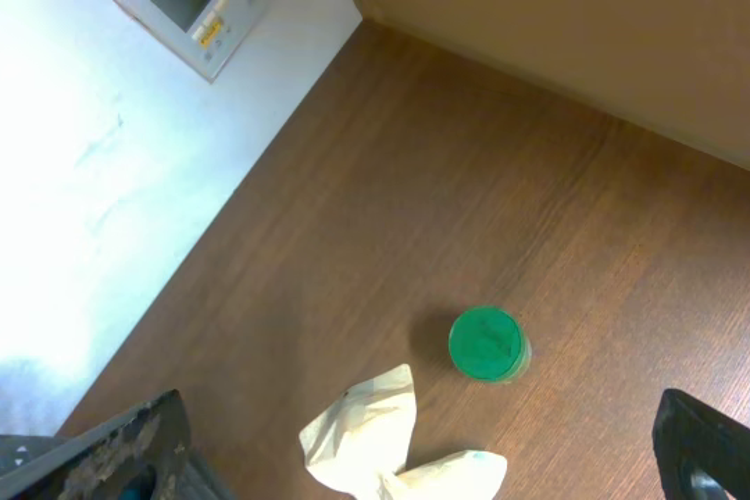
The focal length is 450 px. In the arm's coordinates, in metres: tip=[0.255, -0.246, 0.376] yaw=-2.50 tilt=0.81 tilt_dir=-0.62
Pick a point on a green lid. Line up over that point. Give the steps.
Green lid: pixel (486, 342)
Going straight down, the gripper lands at: (545, 407)
Offset right in the image ≈ -0.042 m
Offset up in the image ≈ 0.055 m
Image right, in the arm's axes = (cos(yaw), sin(yaw)) = (cos(-2.50), sin(-2.50)) = (-0.801, -0.598)
Image up, in the arm's axes = (-sin(yaw), cos(yaw)) = (0.598, -0.801)
Move = offset right * image right + offset up * image up = -0.042 * (-0.801, -0.598) + 0.055 * (0.598, -0.801) = (0.067, -0.019) m
New position = tip + move = (0.255, -0.246) + (0.067, -0.019) = (0.322, -0.265) m
Distance to move = sqrt(0.067^2 + (-0.019)^2) = 0.070 m
Lined up to begin with (within 0.02 m)? 0.070 >= 0.02, so no
